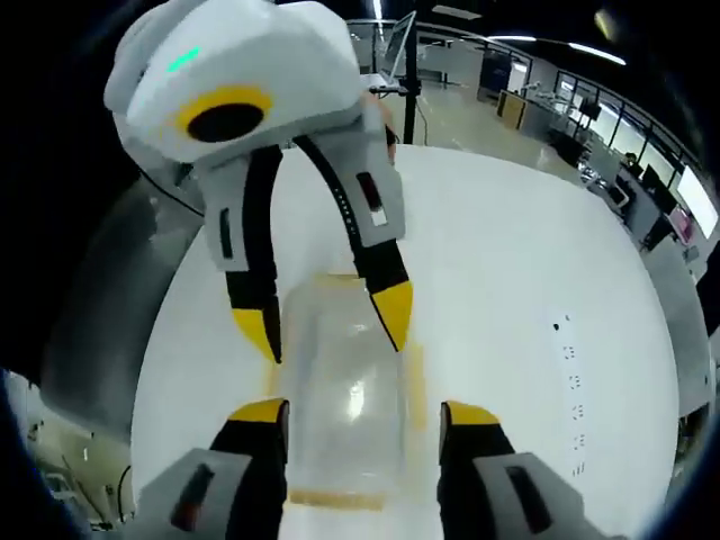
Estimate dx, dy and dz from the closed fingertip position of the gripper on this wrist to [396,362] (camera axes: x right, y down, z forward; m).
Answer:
(0.024, 0.022, 0.107)

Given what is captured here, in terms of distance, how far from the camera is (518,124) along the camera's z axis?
290.1 centimetres

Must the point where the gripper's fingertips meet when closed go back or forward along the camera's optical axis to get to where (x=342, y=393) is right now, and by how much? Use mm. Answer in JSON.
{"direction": "forward", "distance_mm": 91}

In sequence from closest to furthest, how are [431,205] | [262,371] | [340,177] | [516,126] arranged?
1. [340,177]
2. [262,371]
3. [431,205]
4. [516,126]

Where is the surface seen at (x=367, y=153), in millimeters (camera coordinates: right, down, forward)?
(2, -57, 88)

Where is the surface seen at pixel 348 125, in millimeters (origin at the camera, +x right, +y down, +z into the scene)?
(-6, -68, 82)

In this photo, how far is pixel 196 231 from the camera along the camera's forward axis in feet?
1.226

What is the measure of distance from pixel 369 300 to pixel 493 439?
0.727 feet

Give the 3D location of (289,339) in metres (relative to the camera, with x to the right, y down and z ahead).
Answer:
(-0.080, 0.056, 0.250)

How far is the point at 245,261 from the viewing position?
10.9 centimetres

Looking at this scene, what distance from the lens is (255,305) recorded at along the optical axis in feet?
0.399

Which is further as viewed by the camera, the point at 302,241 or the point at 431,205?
the point at 431,205

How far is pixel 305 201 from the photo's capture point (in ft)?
1.266

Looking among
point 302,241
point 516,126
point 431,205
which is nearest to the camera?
point 302,241

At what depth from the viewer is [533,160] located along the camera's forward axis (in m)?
2.296

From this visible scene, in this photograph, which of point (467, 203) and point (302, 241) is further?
point (467, 203)

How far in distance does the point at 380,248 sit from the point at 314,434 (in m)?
0.191

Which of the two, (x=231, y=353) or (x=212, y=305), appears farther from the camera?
(x=212, y=305)

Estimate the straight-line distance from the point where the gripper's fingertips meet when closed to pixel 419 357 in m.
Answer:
0.121

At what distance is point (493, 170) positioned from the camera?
468mm

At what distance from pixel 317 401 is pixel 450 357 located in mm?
146

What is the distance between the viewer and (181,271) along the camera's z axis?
30.9cm

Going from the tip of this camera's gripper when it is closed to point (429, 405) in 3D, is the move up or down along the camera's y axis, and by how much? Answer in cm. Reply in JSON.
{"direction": "down", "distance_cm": 6.2}

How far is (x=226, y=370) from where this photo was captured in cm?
22.7

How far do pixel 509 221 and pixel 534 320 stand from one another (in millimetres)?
200

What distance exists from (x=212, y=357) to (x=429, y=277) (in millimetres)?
289
